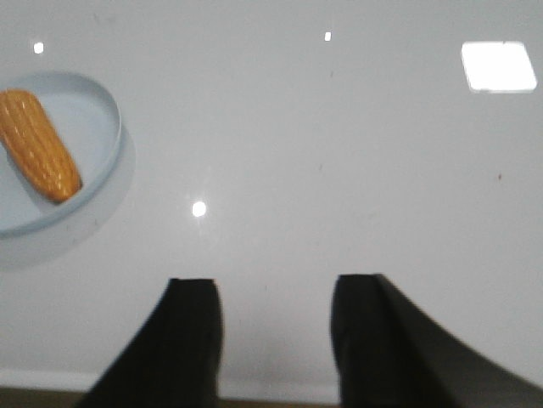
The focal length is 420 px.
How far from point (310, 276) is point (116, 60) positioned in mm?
336

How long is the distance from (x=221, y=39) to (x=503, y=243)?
36.1 centimetres

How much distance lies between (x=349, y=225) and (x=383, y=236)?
0.03 m

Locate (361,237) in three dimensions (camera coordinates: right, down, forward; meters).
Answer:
(0.074, 0.035, 0.336)

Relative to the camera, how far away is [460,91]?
0.42m

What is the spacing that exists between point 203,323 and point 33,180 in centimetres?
32.1

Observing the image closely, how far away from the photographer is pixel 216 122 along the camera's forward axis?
416mm

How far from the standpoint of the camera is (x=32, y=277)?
13.09 inches

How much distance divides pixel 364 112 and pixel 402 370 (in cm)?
35.7

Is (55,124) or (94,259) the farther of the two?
(55,124)

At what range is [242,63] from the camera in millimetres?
465

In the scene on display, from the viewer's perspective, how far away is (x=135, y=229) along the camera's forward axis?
35.2cm

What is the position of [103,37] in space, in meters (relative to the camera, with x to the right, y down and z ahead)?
(-0.197, -0.186, 0.503)

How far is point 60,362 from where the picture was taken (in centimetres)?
29.5

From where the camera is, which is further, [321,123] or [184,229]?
[321,123]

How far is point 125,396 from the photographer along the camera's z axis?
0.07m

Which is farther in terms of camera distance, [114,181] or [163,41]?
[163,41]

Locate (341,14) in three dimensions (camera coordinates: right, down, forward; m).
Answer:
(0.087, -0.215, 0.503)

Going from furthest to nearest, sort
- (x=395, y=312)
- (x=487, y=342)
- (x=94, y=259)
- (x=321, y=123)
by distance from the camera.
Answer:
(x=321, y=123) > (x=94, y=259) > (x=487, y=342) > (x=395, y=312)

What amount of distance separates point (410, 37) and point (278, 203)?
0.859 feet

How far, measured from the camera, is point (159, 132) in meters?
0.41

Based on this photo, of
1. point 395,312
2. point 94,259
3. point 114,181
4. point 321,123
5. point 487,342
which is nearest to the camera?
point 395,312

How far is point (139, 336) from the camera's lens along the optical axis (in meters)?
0.09
